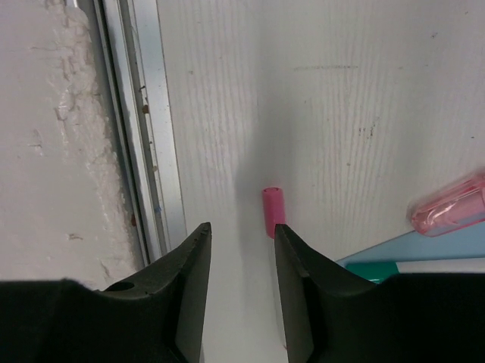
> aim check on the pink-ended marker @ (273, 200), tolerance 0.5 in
No
